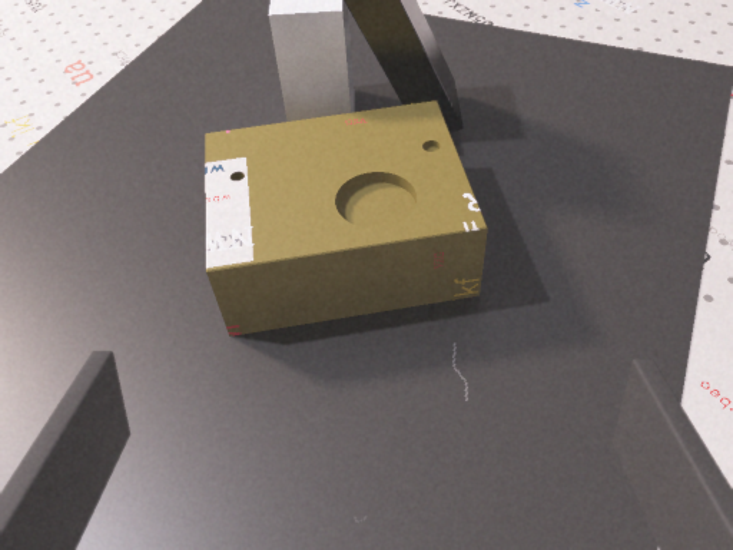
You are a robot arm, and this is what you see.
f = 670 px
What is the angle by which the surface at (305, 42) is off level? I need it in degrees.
90 deg

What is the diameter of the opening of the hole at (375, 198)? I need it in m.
0.03m

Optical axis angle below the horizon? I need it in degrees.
49 deg

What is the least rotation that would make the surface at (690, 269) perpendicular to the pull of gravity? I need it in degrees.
0 deg

